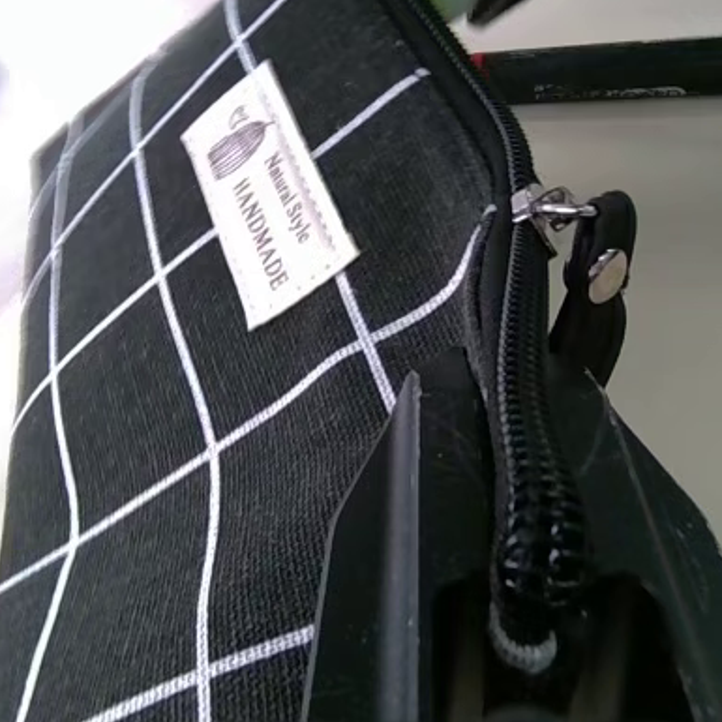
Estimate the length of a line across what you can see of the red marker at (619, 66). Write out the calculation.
Actual size: about 1.8 cm
Edges: (618, 44), (622, 100)
Size in pixels = sqrt((622 - 618)^2 + (100 - 44)^2) = 56 px
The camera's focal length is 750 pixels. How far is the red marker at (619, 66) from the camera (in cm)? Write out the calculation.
Distance = focal length * actual size / size in pixels = 750 * 1.8 / 56 = 24.1 cm
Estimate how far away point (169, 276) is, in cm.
16.0
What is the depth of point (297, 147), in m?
0.150
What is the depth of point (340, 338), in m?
0.122
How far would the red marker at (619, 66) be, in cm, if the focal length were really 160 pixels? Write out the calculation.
Distance = focal length * actual size / size in pixels = 160 * 1.8 / 56 = 5.1 cm
